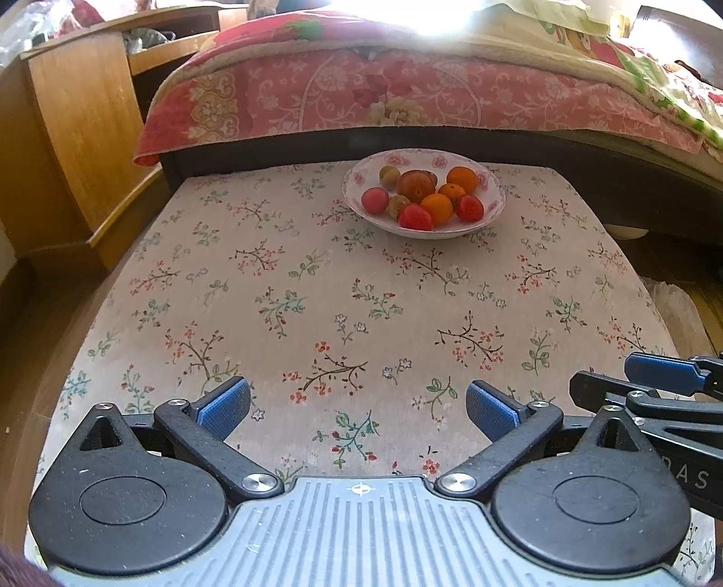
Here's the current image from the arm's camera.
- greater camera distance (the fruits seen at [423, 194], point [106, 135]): point [106, 135]
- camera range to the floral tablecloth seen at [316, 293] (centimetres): 29.3
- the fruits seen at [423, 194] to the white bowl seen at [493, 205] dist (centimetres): 7.7
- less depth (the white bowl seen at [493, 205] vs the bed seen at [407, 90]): white bowl
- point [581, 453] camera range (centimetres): 6.1
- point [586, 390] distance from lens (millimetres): 98
